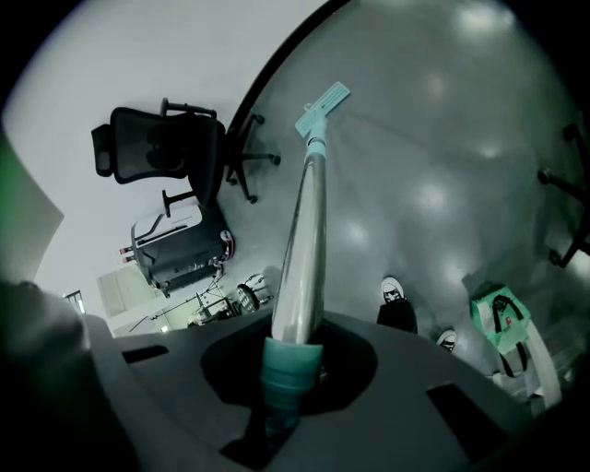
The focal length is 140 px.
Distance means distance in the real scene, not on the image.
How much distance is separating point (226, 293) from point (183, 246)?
1533 mm

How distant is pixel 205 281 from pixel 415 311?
288.1 centimetres

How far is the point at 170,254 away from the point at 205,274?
3.506 feet

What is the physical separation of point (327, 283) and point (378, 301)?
337 millimetres

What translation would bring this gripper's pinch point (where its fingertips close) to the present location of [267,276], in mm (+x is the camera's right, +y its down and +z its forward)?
(-260, 323, 1204)

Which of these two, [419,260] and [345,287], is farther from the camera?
[345,287]

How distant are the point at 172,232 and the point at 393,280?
6.104 feet

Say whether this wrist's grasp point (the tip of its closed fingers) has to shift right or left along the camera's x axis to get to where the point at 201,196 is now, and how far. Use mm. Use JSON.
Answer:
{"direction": "left", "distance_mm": 593}

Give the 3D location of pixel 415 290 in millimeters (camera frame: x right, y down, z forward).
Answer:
(613, 274, 555)

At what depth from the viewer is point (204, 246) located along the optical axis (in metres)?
1.339

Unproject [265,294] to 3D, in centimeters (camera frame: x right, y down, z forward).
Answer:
(-33.2, 62.7, 144.4)

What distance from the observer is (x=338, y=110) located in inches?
21.82

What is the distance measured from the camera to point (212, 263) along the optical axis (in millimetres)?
1584

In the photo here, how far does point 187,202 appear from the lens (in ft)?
4.634

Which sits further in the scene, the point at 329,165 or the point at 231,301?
the point at 231,301

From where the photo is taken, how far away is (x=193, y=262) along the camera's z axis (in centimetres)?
128.6

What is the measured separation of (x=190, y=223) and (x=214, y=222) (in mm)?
270

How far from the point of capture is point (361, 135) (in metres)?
0.540

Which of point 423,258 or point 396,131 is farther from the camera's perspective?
point 423,258

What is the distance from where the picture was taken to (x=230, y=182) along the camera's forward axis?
120.4cm

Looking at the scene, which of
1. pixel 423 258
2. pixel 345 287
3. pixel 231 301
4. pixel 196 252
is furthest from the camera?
pixel 231 301

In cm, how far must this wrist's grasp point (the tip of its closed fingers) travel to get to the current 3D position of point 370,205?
66.3

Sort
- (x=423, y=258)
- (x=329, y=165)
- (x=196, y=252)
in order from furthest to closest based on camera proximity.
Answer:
1. (x=196, y=252)
2. (x=329, y=165)
3. (x=423, y=258)

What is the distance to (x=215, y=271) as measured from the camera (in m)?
2.178

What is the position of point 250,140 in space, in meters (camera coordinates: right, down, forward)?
(-0.374, -0.805, 0.990)

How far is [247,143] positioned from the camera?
101.8cm

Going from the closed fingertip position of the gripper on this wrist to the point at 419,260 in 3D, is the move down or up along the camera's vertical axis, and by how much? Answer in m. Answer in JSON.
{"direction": "down", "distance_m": 0.055}
